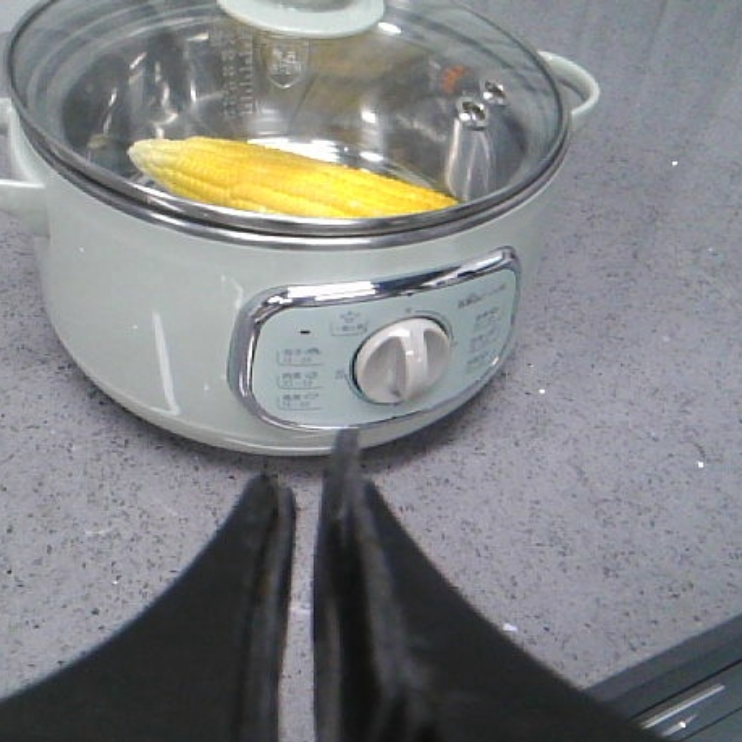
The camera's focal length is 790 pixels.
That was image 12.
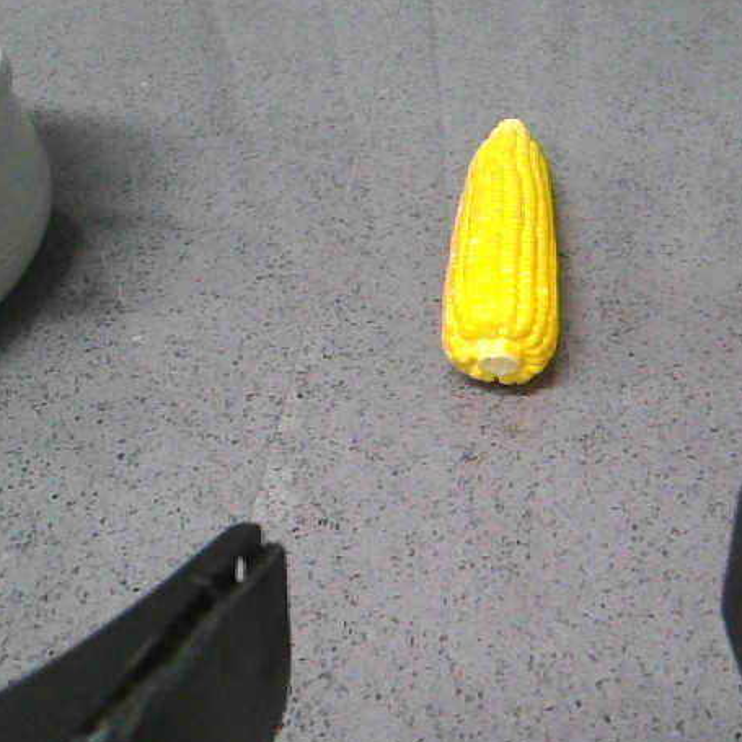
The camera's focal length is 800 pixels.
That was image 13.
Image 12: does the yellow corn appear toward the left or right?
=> Left
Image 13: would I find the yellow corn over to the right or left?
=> Right
